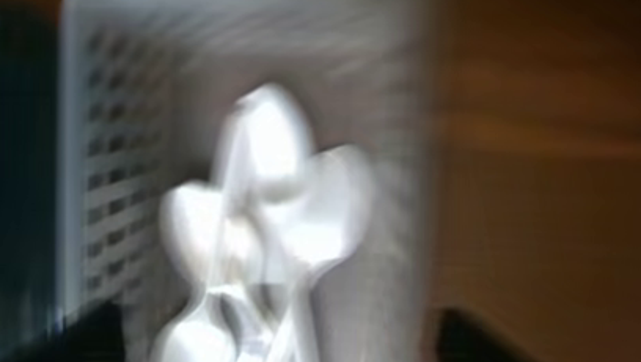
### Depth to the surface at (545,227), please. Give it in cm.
26.8

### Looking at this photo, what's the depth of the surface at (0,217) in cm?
26.7

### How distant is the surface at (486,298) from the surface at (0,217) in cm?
26.4

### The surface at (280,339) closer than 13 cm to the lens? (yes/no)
no

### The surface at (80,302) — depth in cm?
18.8

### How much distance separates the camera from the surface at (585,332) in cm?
27.5

